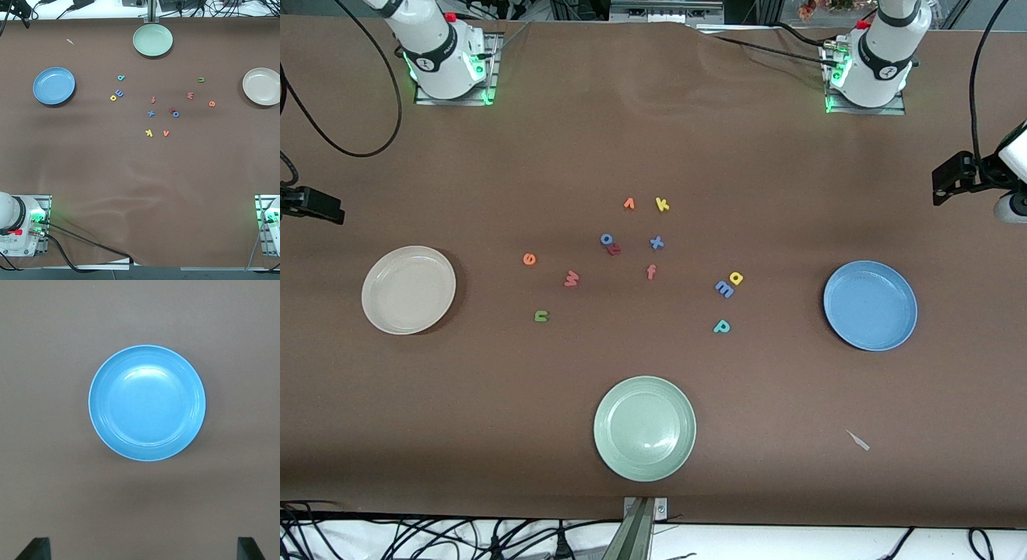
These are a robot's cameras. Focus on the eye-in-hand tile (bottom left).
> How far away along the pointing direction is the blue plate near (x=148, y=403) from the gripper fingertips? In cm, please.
About 39.5 cm.
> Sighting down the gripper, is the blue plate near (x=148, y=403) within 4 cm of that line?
No
